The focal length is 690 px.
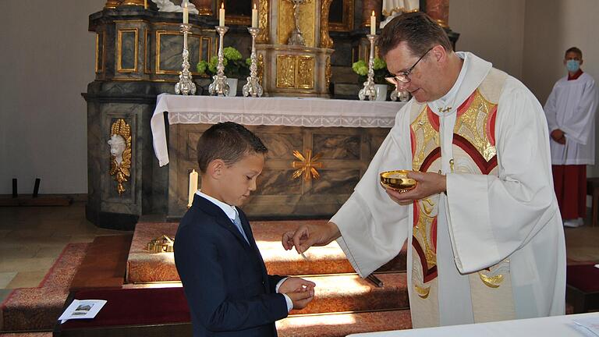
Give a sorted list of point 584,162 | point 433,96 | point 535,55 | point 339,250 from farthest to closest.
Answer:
point 535,55
point 584,162
point 339,250
point 433,96

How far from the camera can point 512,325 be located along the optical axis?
197 centimetres

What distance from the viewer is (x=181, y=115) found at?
254 inches

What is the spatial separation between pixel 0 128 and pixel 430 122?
830cm

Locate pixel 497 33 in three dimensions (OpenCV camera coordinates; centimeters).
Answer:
(344, -234, 1191)

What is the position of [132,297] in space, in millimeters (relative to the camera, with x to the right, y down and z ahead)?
(-911, 703, 3732)

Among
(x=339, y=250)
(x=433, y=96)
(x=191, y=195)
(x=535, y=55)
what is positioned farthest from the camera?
(x=535, y=55)

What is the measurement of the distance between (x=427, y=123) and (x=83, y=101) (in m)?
7.87

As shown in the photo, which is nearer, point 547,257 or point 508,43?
point 547,257

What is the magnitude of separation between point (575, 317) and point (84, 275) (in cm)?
382

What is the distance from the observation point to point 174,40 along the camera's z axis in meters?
7.52

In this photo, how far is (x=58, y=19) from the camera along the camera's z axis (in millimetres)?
9812

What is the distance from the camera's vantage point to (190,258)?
2.28 meters

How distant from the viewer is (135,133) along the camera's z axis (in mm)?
7340

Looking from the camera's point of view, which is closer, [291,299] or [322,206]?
[291,299]

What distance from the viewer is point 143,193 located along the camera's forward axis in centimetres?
742

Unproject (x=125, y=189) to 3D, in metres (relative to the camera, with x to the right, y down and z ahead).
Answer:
(-1.87, 0.22, 7.40)

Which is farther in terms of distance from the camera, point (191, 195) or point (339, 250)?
point (339, 250)

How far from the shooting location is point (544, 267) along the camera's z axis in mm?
2773

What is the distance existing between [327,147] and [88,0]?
481 cm

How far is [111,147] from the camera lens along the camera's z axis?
729cm

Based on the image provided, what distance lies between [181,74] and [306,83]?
5.02 feet

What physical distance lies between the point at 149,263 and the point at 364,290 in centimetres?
161
